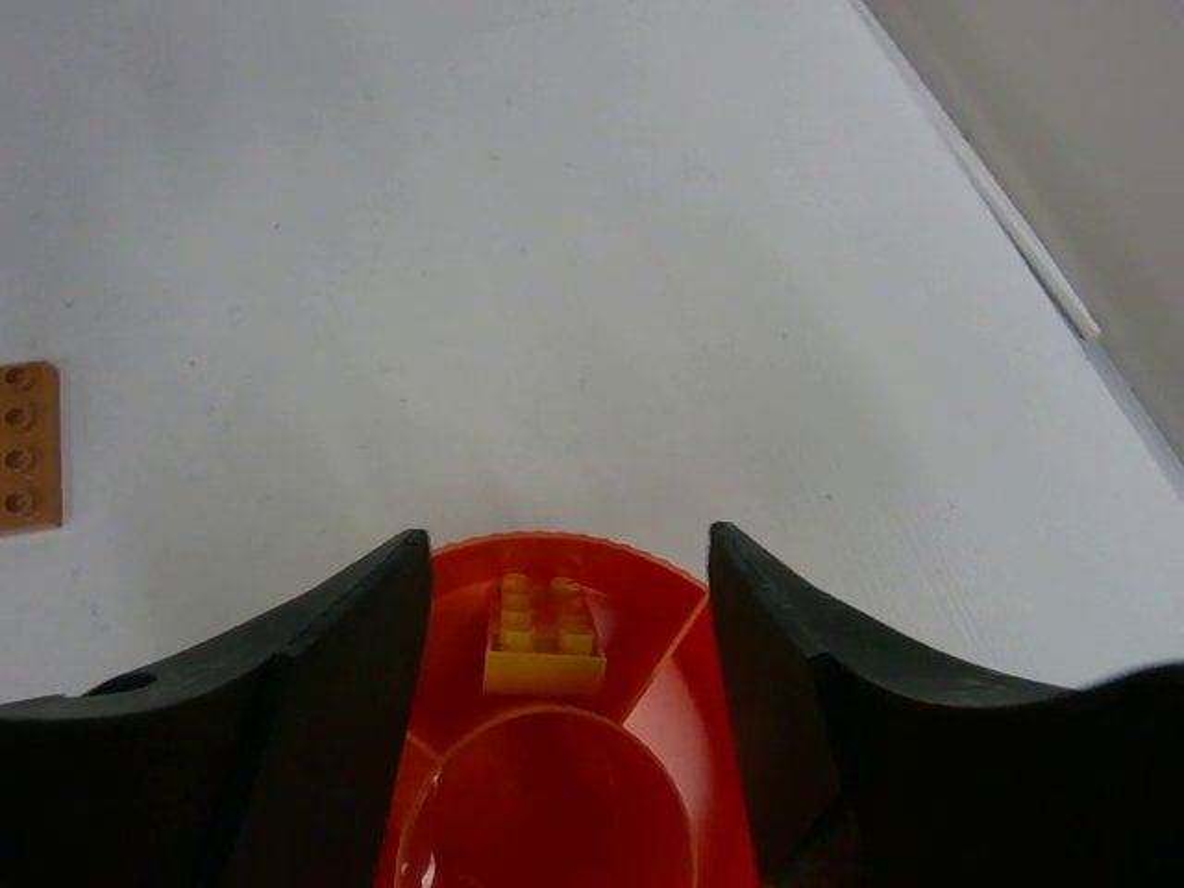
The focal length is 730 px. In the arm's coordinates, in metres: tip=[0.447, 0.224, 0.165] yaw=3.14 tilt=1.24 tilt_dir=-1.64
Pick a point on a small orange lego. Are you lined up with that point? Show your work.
Small orange lego: pixel (544, 652)
Where the gripper would land if lowered vertically: (543, 583)
Error right in the image ≈ -0.002 m
Error up in the image ≈ -0.019 m
Image right, in the arm's axes = (cos(yaw), sin(yaw)) = (cos(3.14), sin(3.14)) = (-1.000, 0.002)
Image up, in the arm's axes = (-sin(yaw), cos(yaw)) = (-0.002, -1.000)
Move = error right × image right + error up × image up = -0.002 × (-1.000, 0.002) + (-0.019) × (-0.002, -1.000) = (0.002, 0.019) m
New position = tip + move = (0.447, 0.224) + (0.002, 0.019) = (0.449, 0.243) m
Distance to move = √(0.002² + 0.019²) = 0.019 m
Lined up (within 0.02 m)? 0.019 < 0.02, so yes
